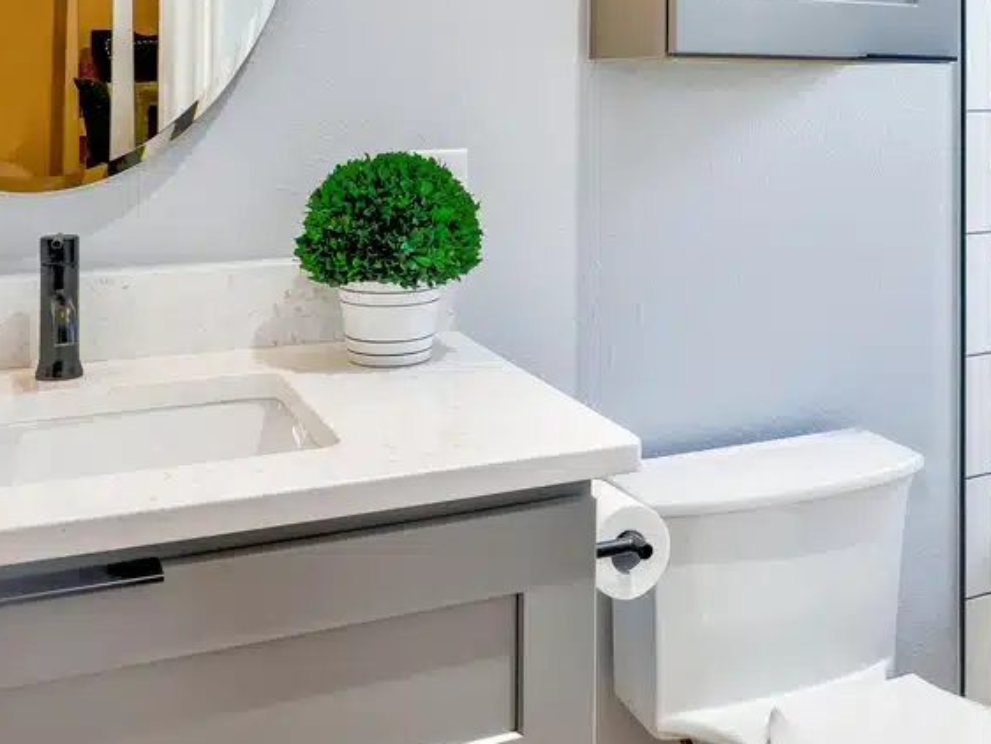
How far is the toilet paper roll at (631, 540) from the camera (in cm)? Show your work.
Edge pixels: (610, 481), (615, 601)
Actual size: about 12.6 cm
Apparent size = sqrt((615 - 610)^2 + (601 - 481)^2) = 120 px
Focal length: about 1300 px
Distance = focal length * actual size / apparent size = 1300 * 12.6 / 120 = 136.5 cm
